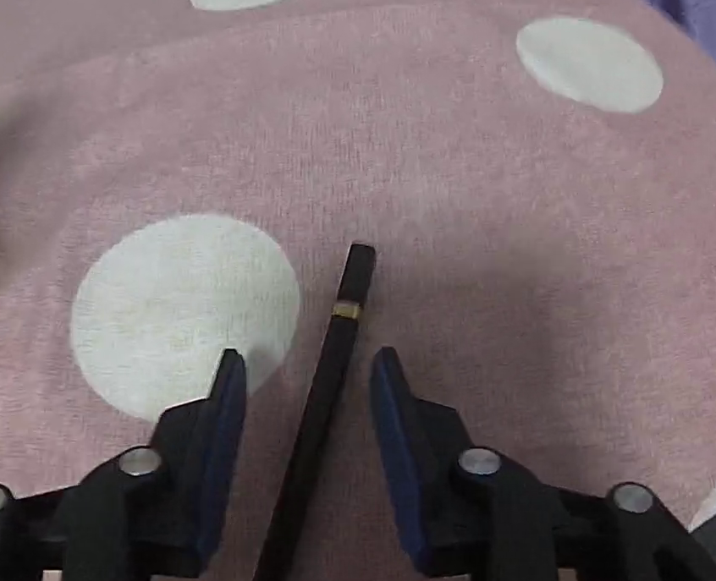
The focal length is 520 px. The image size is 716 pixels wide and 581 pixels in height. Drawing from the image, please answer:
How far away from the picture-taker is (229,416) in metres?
0.101

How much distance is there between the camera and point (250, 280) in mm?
150

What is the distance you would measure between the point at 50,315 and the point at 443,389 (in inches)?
4.78

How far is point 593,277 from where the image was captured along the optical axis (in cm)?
14.4

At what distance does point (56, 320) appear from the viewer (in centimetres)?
14.5

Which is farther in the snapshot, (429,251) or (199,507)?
(429,251)

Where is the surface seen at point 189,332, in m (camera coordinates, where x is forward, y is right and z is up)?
(0.142, -0.047, -0.013)

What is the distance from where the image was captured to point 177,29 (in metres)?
0.220

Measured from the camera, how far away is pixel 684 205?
154 millimetres

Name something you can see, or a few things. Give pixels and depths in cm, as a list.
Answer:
- black chopstick (308, 447): 12.4 cm

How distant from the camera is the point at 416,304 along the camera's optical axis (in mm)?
143

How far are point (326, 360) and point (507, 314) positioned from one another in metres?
0.051

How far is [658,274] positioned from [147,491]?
0.485 ft

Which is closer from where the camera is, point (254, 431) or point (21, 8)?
point (254, 431)

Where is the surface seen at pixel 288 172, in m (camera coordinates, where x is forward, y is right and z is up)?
(0.169, -0.023, 0.039)

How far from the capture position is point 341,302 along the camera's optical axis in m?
0.141
